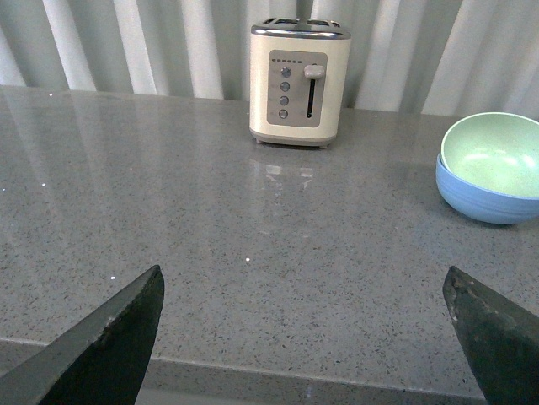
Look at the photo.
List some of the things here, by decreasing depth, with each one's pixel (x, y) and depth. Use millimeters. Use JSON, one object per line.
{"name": "cream toaster", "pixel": [298, 67], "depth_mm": 492}
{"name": "light green bowl", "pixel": [498, 152], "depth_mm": 439}
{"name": "blue bowl", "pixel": [474, 202], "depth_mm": 376}

